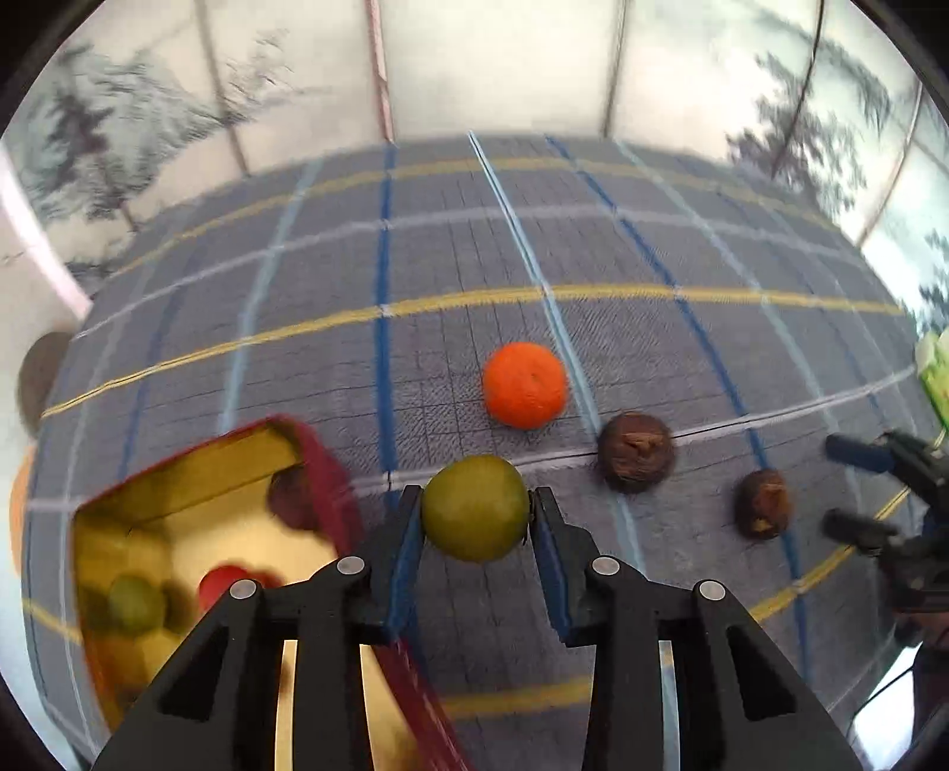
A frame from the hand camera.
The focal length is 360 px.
Suppose a lens blur is added that grows stronger with distance from the camera. Which of the orange fruit seen at (525,381) or the green fruit seen at (475,507) would be more blurred? Answer: the orange fruit
If the camera were centred on the green fruit seen at (475,507) and should pan to centre the dark brown fruit seen at (634,448), which pan direction would be an error, right or left? Answer: left
Which of the red tomato seen at (219,579) or the dark brown fruit seen at (634,448) leaves more empty space between itself and the top of the image? Answer: the red tomato
Suppose the picture is shown in a mirror. Does the red tomato seen at (219,579) then appear on the right? Answer: yes
If the dark brown fruit seen at (634,448) slid steadily leftward across the picture while the green fruit seen at (475,507) stayed put, would their side-to-side gap shrink at first? Answer: yes
If a robot that mixes up left and right were told to grab the one on the right in this view, which of the red tomato seen at (219,579) or the orange fruit seen at (525,381) would it grab? Answer: the red tomato
